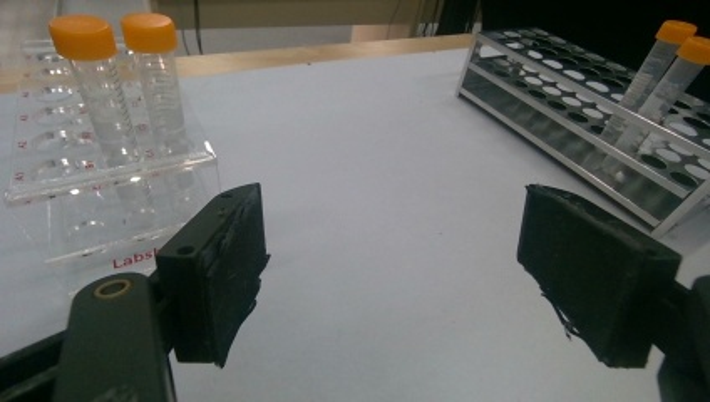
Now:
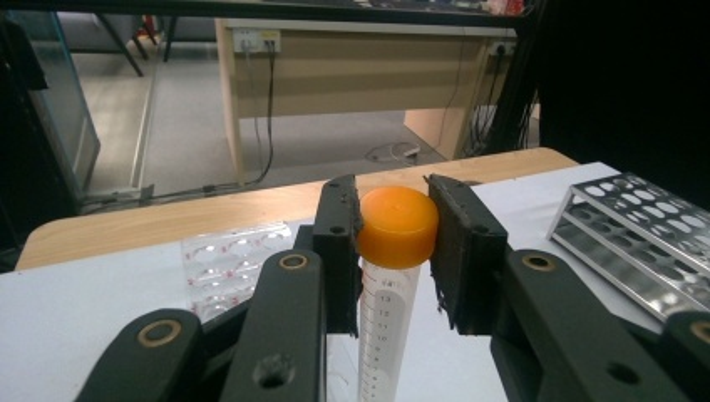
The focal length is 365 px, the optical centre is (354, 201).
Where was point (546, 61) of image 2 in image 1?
out of view
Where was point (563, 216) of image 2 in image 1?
[470, 68]
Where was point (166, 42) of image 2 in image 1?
out of view
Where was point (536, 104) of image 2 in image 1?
[479, 16]
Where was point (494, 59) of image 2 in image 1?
out of view
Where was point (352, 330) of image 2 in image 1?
on the gripper
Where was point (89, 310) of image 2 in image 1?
out of view
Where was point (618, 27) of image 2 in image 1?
out of view
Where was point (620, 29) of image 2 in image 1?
out of view
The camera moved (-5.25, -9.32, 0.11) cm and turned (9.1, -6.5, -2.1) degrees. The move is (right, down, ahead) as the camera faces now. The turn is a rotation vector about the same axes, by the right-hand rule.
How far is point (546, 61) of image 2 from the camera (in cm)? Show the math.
Match in image 1: out of view, so can't triangulate
Estimated depth ≈ 138.6 cm
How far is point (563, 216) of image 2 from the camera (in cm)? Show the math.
Match in image 1: (470, 68)
Lens distortion: small
Corrected for the turn = (470, 68) rotated by (-9.1, 6.5, 2.1) degrees = (515, 131)
Disparity in y = 131 − 216 = -85 px
Pixels from centre = 131 − 201 = -70 px
Depth = (focal length × move down − pixels from centre × move ahead) / disparity = (365 × (-9.32) − (-70) × 0.11) / (-85) = (-3401.8 − (-7.7)) / (-85) = -3394.1 / (-85) = 39.9 cm
